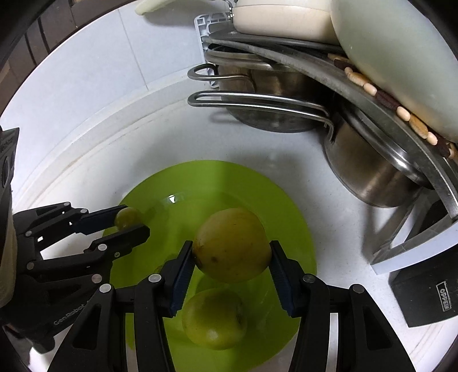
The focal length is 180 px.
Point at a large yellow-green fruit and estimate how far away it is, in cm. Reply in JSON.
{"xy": [231, 248], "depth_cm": 9.1}
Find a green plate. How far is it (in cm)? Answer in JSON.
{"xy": [179, 197], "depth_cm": 18.8}
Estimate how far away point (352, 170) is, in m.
0.157
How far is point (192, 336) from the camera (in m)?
0.089
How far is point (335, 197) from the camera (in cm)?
17.8
